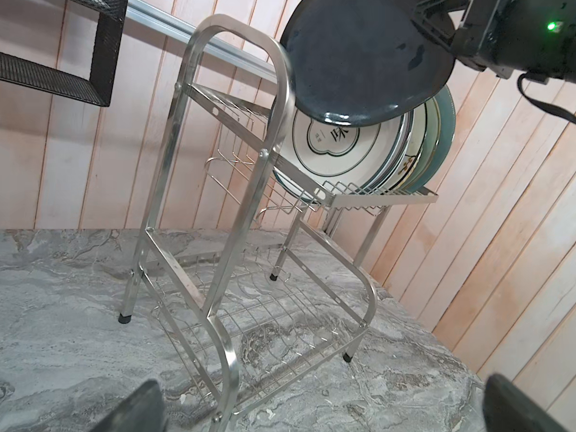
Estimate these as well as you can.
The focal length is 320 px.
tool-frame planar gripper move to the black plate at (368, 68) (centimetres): right: 5.6, up: 5.9
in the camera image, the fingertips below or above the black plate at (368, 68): below
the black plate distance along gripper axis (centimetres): 32.5
